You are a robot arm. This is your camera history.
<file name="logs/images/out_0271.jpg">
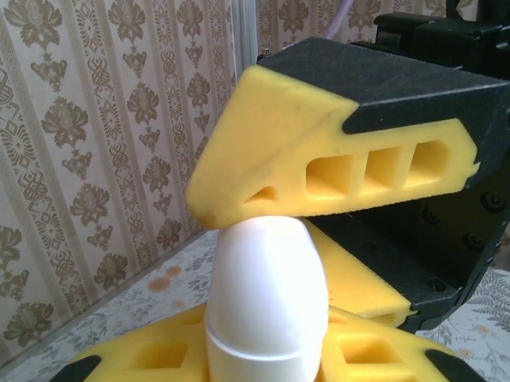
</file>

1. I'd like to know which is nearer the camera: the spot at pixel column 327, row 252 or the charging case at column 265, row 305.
The charging case at column 265, row 305
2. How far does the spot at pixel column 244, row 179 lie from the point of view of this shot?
About 6.6 cm
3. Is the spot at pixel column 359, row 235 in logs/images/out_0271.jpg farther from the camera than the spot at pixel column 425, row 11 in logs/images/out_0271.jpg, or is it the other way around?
The spot at pixel column 425, row 11 in logs/images/out_0271.jpg
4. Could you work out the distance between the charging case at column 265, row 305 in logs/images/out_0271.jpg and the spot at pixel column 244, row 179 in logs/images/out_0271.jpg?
About 2.5 cm
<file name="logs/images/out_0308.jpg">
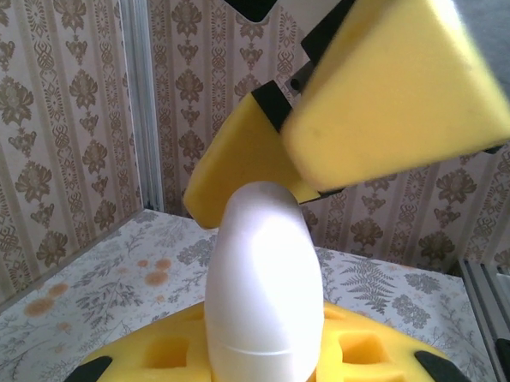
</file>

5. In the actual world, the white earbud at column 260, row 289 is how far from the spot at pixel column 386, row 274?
About 64.6 cm
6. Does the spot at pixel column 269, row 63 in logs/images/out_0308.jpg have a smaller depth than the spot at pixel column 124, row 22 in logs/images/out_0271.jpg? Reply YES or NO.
NO
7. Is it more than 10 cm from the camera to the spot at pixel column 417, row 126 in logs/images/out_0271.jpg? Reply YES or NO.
NO
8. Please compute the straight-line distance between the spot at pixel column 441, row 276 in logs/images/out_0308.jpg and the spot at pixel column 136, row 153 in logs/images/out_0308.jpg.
About 71.5 cm
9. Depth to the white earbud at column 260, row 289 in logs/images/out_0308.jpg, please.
About 5.1 cm
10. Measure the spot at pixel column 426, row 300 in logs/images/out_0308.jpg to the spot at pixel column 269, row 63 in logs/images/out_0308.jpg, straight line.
About 52.1 cm
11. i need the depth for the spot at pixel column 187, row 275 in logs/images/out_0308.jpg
About 60.5 cm
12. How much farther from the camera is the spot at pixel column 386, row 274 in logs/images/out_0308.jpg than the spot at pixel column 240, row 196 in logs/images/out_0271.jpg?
56.3 cm
